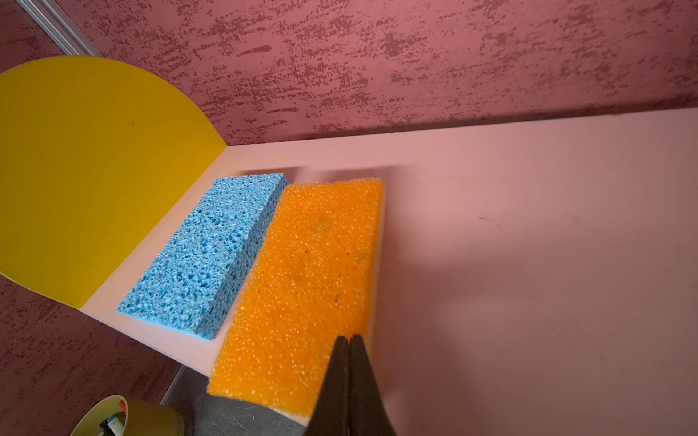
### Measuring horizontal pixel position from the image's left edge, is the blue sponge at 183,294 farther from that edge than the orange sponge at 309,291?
no

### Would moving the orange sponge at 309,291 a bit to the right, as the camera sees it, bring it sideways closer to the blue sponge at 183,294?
no

